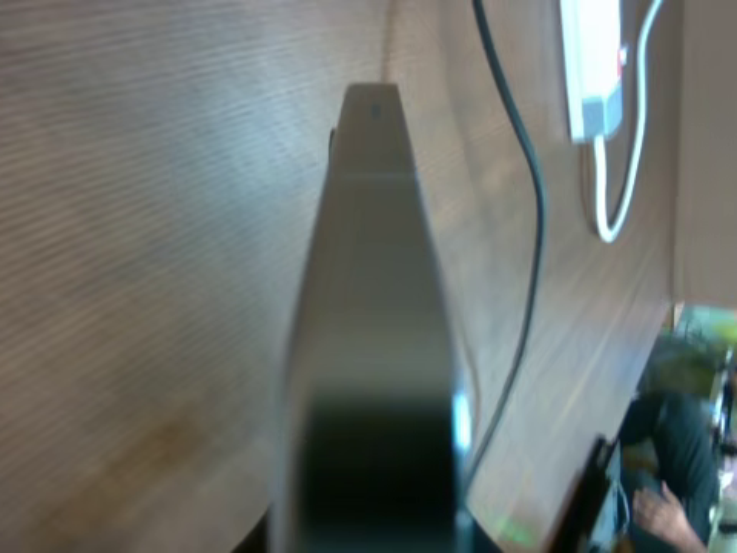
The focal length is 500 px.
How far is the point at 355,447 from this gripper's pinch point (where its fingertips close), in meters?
0.051

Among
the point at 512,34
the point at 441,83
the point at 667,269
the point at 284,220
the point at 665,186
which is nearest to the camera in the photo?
the point at 284,220

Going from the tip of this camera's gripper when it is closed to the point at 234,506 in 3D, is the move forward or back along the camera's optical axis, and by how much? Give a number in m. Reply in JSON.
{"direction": "back", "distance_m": 0.026}

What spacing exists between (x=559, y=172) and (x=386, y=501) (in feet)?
1.135

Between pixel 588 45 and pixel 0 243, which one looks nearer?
pixel 0 243

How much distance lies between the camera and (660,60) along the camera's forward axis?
55.5 centimetres

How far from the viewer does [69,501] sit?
0.124 m

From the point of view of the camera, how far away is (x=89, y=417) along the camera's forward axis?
0.412 ft

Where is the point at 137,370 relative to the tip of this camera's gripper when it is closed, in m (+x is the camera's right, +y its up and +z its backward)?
(-0.061, 0.008, -0.039)

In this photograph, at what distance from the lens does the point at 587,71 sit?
0.335m

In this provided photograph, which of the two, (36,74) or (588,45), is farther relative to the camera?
(588,45)

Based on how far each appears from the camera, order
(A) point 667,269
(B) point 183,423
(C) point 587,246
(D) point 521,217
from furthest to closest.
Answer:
(A) point 667,269
(C) point 587,246
(D) point 521,217
(B) point 183,423

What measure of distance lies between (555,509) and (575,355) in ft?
0.451

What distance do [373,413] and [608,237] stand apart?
1.466 ft

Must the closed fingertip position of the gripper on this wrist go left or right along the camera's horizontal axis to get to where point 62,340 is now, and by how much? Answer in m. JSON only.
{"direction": "left", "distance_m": 0.073}

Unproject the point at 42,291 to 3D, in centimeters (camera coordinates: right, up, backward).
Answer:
(-7.6, -0.3, -11.4)

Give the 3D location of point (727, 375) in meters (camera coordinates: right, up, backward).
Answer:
(1.531, -0.423, -2.110)

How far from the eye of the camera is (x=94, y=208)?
0.397ft

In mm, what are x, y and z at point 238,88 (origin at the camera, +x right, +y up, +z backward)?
(-39, 56, -148)

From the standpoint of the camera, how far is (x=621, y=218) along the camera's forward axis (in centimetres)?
47.3

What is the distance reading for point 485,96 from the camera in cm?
26.1

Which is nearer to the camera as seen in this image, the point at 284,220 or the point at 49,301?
the point at 49,301

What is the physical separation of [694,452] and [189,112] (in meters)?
1.852

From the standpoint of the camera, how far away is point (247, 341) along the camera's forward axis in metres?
0.161

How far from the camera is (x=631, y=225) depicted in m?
0.530

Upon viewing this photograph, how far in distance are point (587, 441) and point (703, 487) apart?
1.416m

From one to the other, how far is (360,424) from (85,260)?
0.101 m
